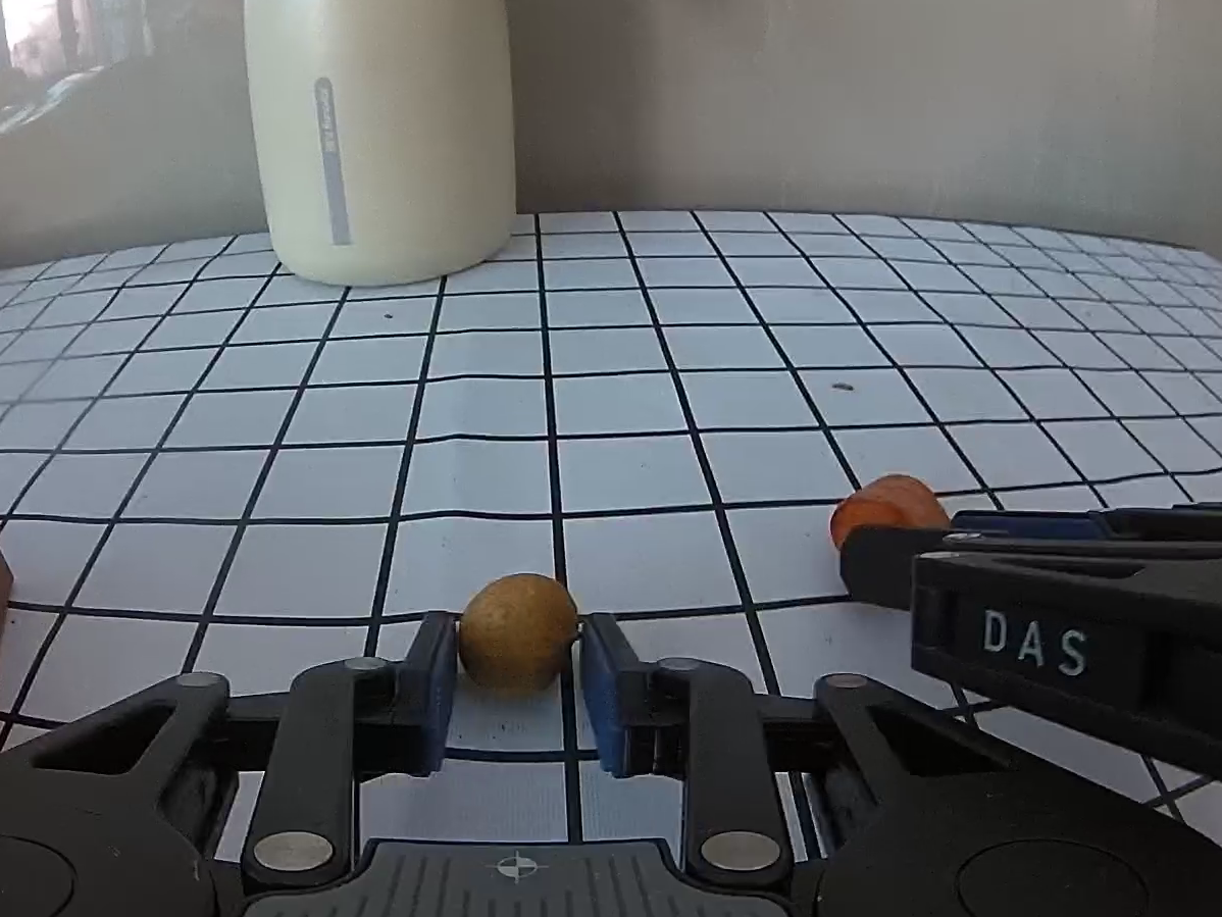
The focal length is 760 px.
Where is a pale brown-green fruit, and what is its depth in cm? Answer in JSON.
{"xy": [515, 638], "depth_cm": 14.6}
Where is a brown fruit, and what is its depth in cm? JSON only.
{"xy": [895, 500], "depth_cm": 17.5}
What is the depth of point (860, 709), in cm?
8.5
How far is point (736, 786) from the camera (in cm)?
7.1
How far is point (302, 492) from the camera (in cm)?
23.5
